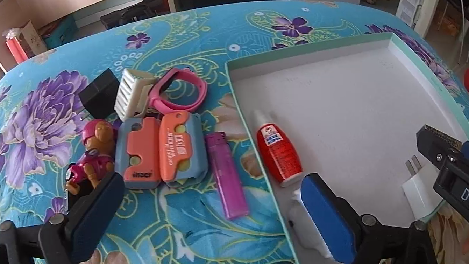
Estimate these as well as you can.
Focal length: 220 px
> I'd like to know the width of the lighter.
20 millimeters
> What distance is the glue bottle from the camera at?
164 millimeters
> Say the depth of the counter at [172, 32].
321 millimeters
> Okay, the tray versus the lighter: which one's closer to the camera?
The lighter
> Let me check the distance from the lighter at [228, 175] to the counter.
245 millimeters
